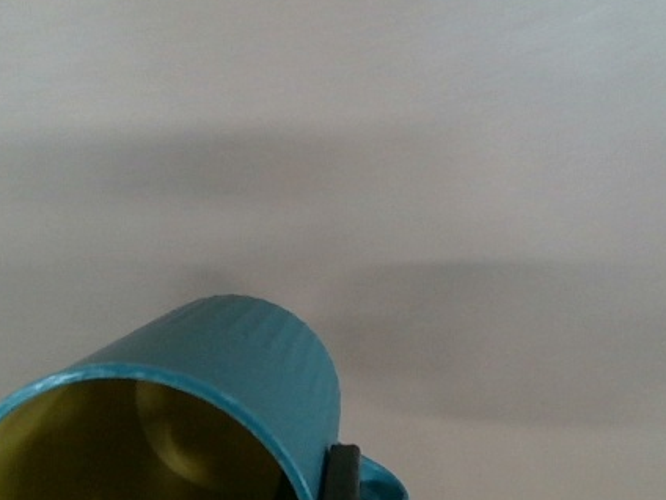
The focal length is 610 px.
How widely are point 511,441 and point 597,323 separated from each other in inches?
2.93

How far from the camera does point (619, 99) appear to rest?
256mm

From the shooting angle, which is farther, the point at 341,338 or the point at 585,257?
the point at 341,338

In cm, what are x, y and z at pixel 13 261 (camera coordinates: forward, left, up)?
(31.2, 16.0, -0.6)

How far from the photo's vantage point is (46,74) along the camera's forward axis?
28.6 cm

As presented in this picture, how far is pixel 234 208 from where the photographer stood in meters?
0.29

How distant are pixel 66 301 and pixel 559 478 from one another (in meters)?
0.27

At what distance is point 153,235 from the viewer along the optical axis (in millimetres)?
299

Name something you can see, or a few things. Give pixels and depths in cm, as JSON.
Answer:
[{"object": "small handle", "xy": [384, 483], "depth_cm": 20.6}]

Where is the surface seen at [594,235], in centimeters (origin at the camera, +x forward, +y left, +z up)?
(27.2, -12.0, 0.7)

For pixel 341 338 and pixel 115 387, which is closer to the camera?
pixel 115 387

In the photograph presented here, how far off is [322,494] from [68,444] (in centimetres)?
9.2

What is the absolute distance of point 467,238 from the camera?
0.28 m

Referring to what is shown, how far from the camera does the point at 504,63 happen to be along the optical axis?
0.849 feet

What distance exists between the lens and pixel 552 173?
26.8 centimetres

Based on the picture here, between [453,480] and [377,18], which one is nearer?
[377,18]

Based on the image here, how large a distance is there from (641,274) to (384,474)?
0.509 feet

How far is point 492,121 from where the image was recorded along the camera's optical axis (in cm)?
26.5
